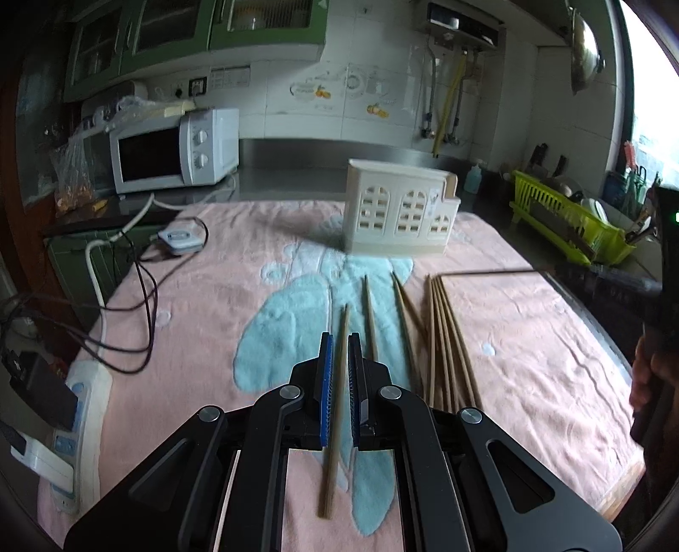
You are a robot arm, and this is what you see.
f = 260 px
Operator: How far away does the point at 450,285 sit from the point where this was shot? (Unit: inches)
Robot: ~15.1 in
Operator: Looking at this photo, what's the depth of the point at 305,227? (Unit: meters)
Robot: ~0.500 m
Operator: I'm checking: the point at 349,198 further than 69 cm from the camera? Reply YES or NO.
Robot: NO
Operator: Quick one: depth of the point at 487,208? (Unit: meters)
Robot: ~0.876 m
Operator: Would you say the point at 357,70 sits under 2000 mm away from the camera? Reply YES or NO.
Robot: YES
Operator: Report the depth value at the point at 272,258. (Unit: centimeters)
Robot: ~39.5 cm
